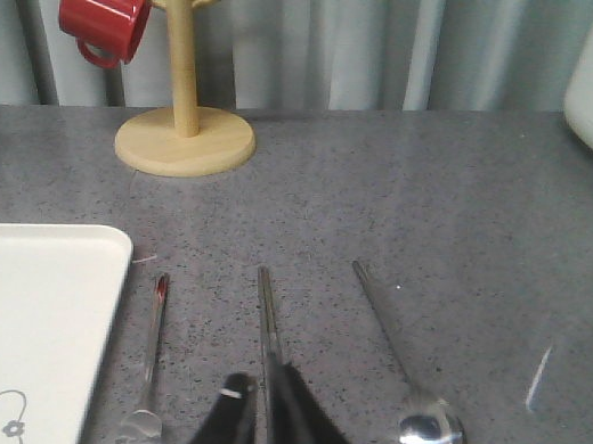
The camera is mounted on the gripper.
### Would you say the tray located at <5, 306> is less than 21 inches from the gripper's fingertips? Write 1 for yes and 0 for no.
1

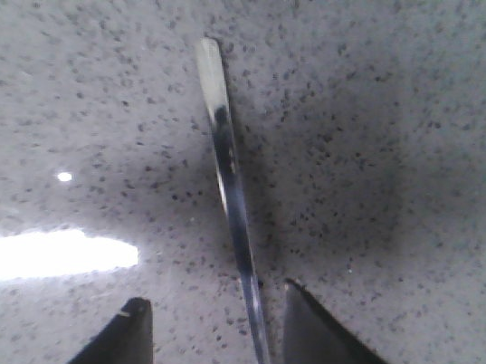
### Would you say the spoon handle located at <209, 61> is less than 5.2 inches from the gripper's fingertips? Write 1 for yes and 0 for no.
1

